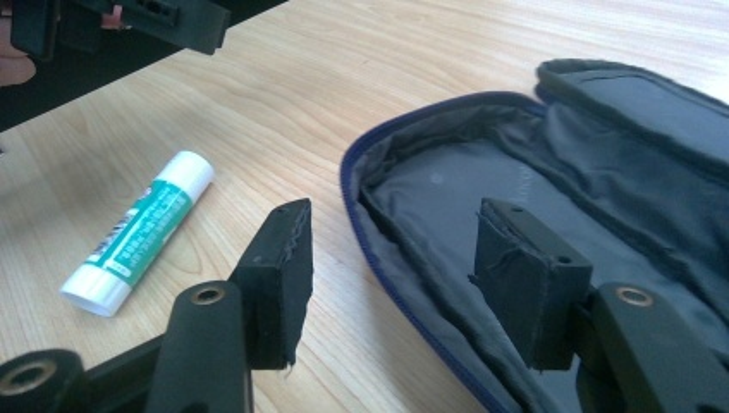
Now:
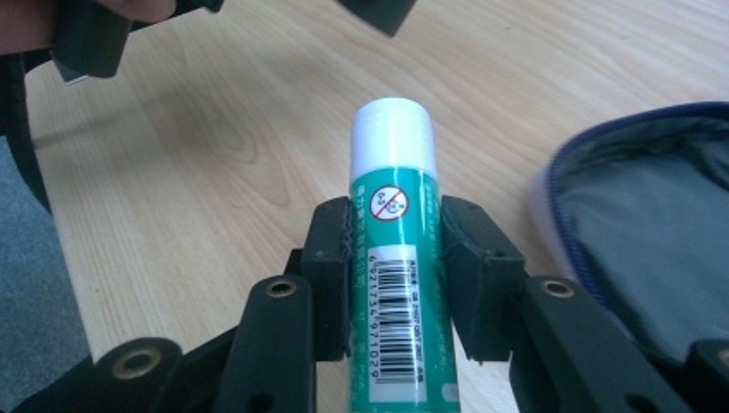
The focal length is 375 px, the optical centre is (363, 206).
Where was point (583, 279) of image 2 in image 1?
[362, 239]
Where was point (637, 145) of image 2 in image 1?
[445, 135]
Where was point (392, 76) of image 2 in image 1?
[265, 115]
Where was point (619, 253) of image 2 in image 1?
[427, 221]
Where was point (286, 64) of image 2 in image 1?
[175, 120]
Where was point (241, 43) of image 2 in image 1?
[138, 110]
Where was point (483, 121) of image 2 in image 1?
[337, 138]
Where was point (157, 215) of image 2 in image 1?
[50, 263]
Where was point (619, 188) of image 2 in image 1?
[432, 171]
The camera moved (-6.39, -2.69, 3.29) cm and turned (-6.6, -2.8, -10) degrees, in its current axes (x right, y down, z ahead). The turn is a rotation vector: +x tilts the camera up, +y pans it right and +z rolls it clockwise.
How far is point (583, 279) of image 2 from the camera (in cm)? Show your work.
Match in image 1: (362, 239)
Lens distortion: small
Corrected for the turn = (362, 239) rotated by (6.6, 2.8, 10) degrees = (378, 197)
Parallax in x = 378 - 583 = -205 px
Pixels from centre = 378 - 363 = 15 px
Depth = (focal length * move right - pixels from centre * move ahead) / parallax = (375 * (-6.39) - 15 * 3.29) / (-205) = (-2396.25 - 49.35) / (-205) = -2445.6 / (-205) = 11.9 cm
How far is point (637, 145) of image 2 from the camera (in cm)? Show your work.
Match in image 1: (445, 135)
Lens distortion: small
Corrected for the turn = (445, 135) rotated by (6.6, 2.8, 10) degrees = (482, 106)
Parallax in x = 482 - 637 = -155 px
Pixels from centre = 482 - 363 = 119 px
Depth = (focal length * move right - pixels from centre * move ahead) / parallax = (375 * (-6.39) - 119 * 3.29) / (-155) = (-2396.25 - 391.51) / (-155) = -2787.76 / (-155) = 18.0 cm
